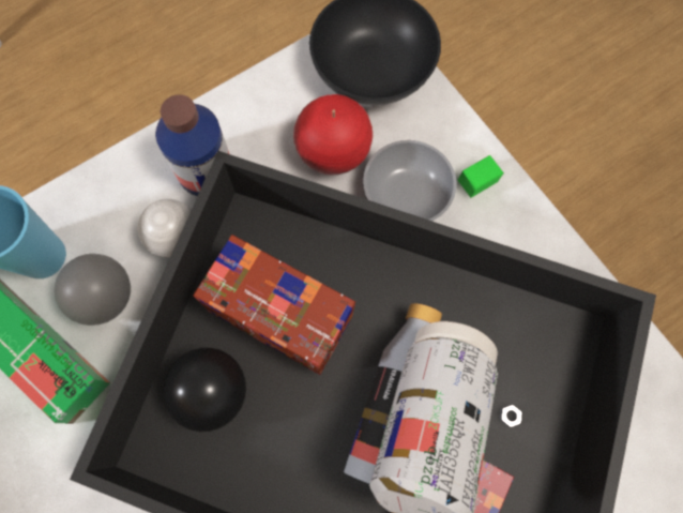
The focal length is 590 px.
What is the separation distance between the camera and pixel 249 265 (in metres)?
0.507

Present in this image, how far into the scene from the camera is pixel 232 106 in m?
0.635

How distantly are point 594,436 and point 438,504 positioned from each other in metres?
0.194

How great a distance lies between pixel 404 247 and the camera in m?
0.587

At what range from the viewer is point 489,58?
1461mm

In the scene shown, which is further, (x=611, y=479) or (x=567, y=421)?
(x=567, y=421)

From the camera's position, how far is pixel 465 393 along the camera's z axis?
0.431 metres

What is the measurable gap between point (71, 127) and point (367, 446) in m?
1.200

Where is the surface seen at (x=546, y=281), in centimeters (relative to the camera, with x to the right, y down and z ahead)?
(18.3, 2.2, 54.0)

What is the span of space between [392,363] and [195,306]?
19.8 cm

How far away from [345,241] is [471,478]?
0.861 feet

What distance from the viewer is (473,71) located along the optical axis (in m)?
1.450

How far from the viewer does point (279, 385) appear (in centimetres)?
55.1

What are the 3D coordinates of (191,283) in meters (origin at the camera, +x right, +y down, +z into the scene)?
(-0.144, 0.026, 0.561)

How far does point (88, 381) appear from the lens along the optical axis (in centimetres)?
51.0

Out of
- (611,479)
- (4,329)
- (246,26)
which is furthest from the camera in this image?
(246,26)

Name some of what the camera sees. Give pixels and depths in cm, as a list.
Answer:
- jar (438, 427): 41.2 cm
- box (17, 341): 51.8 cm
- ball (162, 225): 53.6 cm
- bowl (375, 45): 65.6 cm
